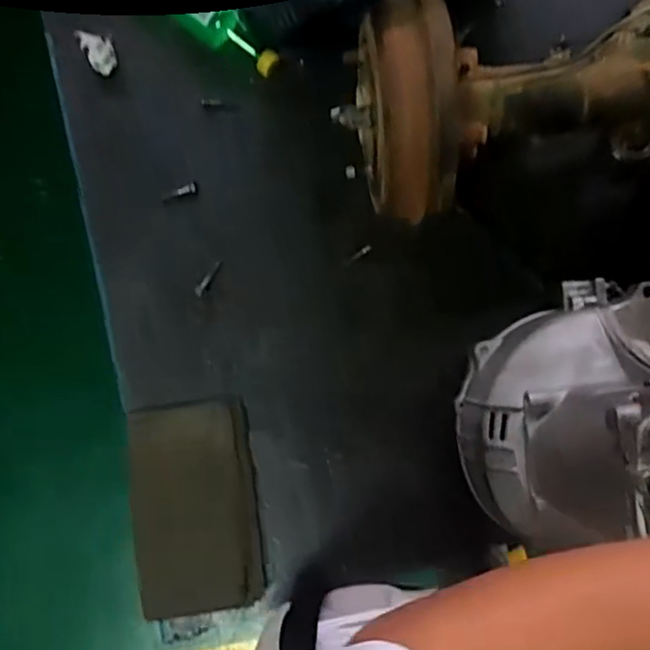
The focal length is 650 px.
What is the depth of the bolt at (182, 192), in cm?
77.6
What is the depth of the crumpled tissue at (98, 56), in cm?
80.7
